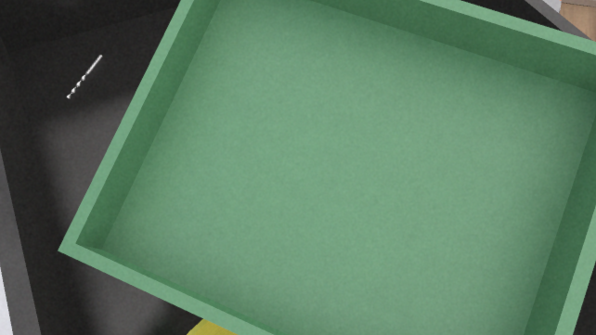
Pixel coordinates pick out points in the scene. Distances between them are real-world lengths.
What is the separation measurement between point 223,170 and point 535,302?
0.599ft

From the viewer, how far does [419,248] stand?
297mm

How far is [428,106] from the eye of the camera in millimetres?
317

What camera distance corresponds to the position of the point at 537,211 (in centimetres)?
30.0

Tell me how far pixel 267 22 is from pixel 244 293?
0.545ft

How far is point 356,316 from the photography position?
0.949 ft

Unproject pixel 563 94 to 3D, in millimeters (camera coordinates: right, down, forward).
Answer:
(150, -41, 316)

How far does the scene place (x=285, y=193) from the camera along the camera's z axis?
0.307 meters

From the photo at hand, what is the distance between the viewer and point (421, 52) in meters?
0.325

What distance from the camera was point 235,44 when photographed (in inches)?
13.00

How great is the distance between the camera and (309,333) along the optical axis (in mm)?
288

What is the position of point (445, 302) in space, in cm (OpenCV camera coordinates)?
(7.8, 7.2, 29.0)

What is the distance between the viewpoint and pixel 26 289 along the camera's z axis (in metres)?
0.249

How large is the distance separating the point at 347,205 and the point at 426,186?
1.78 inches

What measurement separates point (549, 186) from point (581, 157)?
0.025m

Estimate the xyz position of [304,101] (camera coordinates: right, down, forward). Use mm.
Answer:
(4, -39, 320)
